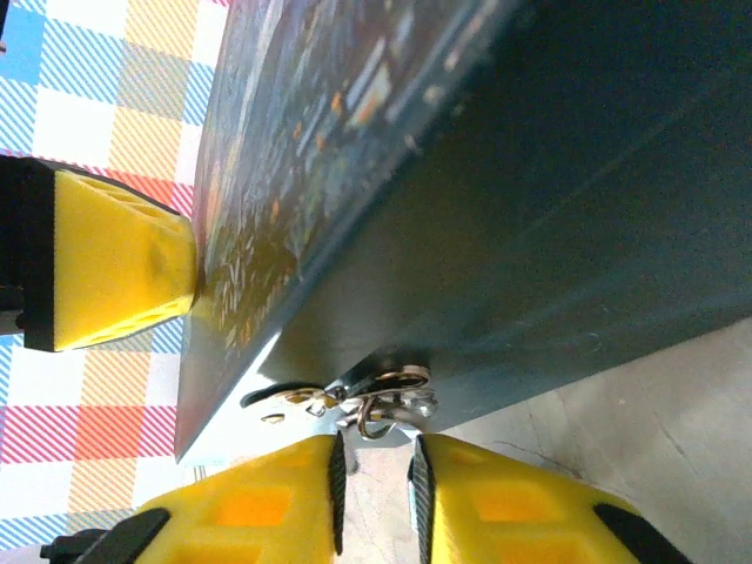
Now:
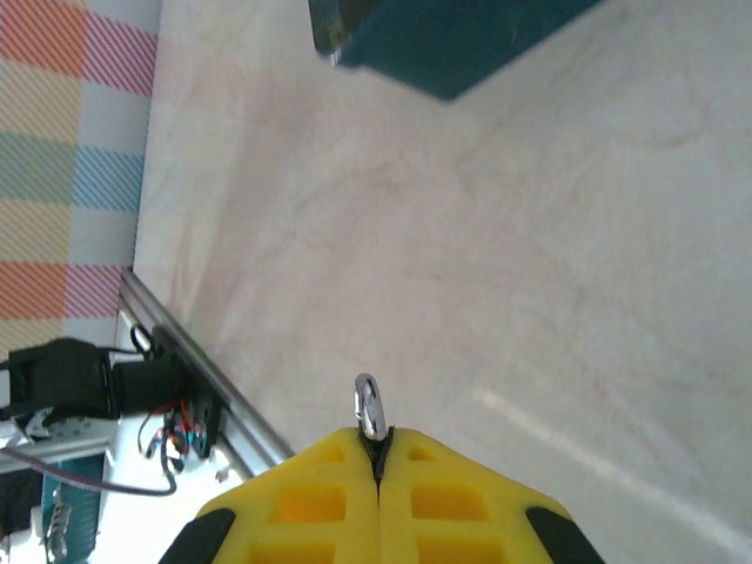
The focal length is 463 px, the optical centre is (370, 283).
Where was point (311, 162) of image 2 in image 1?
hidden
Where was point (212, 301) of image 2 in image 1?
hidden
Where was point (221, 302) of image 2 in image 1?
hidden
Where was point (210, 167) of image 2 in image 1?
hidden
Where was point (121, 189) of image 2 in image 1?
hidden
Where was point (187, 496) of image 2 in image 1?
out of view
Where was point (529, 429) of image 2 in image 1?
out of view
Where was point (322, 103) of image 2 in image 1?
hidden
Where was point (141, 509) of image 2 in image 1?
out of view
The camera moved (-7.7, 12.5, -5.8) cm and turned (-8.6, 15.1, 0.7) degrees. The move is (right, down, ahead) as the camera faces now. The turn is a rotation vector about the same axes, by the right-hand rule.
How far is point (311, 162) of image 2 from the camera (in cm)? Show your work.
In image 1: hidden, so can't triangulate
Depth ≈ 32.6 cm
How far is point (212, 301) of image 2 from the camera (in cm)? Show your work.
In image 1: hidden, so can't triangulate
Depth ≈ 45.5 cm
